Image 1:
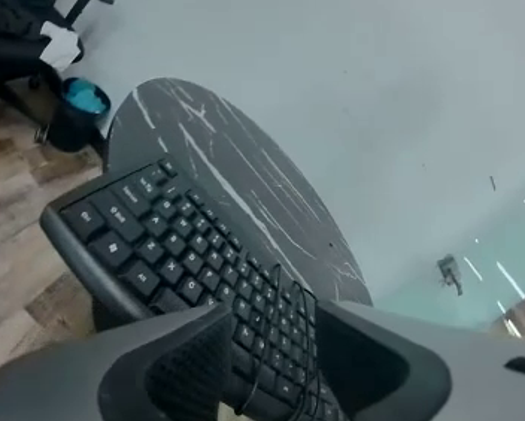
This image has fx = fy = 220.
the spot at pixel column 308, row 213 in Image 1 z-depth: 23.9 inches
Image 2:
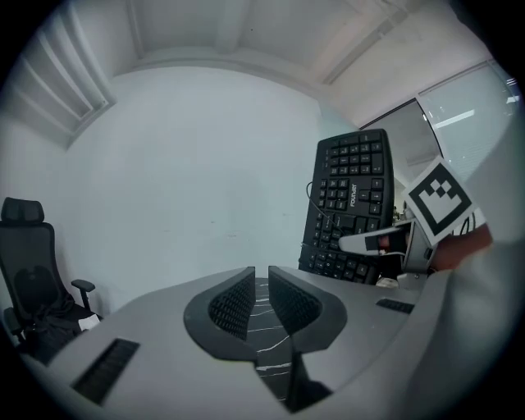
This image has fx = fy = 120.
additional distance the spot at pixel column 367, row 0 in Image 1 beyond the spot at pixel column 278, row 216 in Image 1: 4.6 inches
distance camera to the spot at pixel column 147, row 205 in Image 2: 23.1 inches
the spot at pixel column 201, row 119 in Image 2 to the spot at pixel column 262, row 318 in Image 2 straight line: 46.5 inches
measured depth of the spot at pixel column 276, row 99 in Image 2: 36.7 inches
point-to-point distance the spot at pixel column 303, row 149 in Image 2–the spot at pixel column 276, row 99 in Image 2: 22.0 inches
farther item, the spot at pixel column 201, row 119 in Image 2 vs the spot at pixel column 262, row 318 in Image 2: the spot at pixel column 201, row 119 in Image 2
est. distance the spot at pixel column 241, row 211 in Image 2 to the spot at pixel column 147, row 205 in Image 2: 22.7 inches
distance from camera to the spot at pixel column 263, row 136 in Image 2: 33.6 inches
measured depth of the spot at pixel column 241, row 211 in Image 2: 29.9 inches
